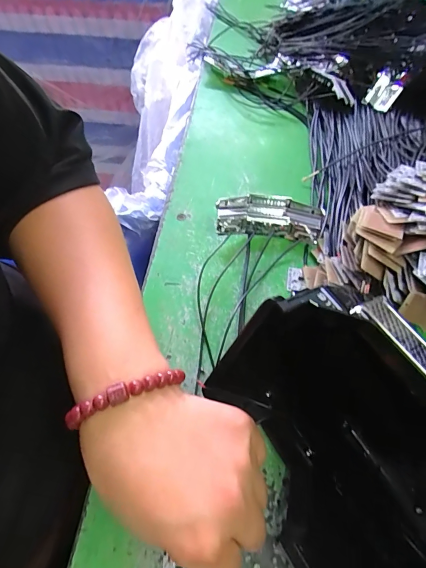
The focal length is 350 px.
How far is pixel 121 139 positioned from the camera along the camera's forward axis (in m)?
1.08

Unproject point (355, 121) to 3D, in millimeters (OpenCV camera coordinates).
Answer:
(171, -195, 424)

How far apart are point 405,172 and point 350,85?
0.21 metres

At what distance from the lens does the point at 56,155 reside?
24.5 cm

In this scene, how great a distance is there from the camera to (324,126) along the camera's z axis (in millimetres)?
428

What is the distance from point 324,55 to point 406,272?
0.34m

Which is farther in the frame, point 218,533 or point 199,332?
point 199,332

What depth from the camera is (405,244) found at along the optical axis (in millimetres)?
283

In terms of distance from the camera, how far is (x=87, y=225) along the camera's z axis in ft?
0.82

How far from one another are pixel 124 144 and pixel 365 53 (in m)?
0.81

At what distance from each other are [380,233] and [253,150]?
7.72 inches

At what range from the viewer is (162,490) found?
0.16m

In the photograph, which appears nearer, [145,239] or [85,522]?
[85,522]

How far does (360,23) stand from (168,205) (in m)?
0.33

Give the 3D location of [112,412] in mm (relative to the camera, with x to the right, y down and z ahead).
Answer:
(-51, 65, 177)

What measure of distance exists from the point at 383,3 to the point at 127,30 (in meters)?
0.61

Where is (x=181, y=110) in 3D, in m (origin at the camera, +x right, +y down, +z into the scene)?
(-0.043, -0.236, 0.482)

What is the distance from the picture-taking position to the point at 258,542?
182mm

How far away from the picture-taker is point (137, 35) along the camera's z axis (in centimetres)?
80.7

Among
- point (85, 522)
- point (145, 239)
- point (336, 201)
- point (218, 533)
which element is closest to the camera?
point (218, 533)

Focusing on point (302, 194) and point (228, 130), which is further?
point (228, 130)

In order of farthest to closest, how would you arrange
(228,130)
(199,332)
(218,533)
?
1. (228,130)
2. (199,332)
3. (218,533)

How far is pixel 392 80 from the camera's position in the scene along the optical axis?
0.42m
